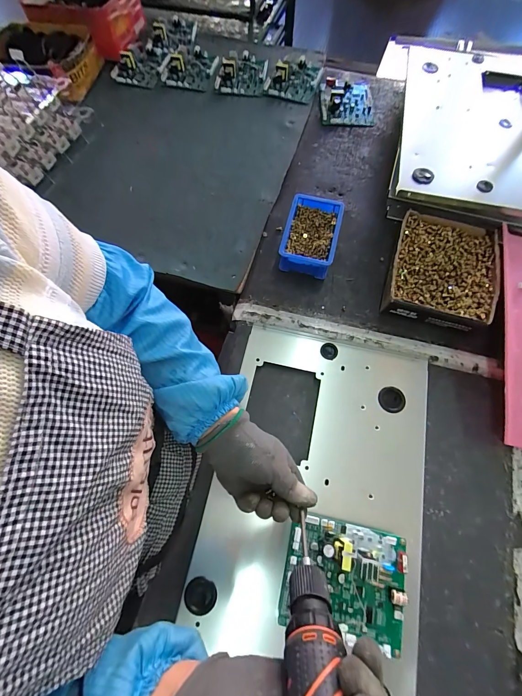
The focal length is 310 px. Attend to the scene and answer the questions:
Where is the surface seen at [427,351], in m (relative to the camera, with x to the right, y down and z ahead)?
(0.296, 0.007, 0.551)

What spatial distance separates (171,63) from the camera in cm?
88.3

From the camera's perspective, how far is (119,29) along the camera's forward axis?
92.0 cm

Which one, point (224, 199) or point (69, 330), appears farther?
point (224, 199)

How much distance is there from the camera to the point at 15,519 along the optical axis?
0.17 meters

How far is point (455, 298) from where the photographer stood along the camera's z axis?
0.55 m

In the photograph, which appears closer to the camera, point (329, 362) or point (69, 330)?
point (69, 330)

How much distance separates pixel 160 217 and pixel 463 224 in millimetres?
627

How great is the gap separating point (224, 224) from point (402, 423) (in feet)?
1.71

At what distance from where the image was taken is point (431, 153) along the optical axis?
79.2cm

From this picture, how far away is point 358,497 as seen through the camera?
0.46 meters

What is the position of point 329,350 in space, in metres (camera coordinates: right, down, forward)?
(0.118, 0.004, 0.532)

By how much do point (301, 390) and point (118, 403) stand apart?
0.34 m

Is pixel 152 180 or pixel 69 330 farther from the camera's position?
pixel 152 180

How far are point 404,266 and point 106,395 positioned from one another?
54.7cm

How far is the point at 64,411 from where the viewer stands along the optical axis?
7.60 inches

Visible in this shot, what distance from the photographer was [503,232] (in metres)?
0.58

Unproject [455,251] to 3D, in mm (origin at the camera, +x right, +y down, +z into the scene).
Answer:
(366, -180, 579)

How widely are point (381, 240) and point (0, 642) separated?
704 mm

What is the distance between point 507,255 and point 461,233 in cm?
8.9

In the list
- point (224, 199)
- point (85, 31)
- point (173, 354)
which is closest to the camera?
point (173, 354)

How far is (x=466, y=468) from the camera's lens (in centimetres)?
48.1

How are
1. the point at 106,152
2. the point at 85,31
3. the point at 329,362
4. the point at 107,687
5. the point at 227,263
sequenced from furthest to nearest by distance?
the point at 85,31
the point at 106,152
the point at 227,263
the point at 329,362
the point at 107,687
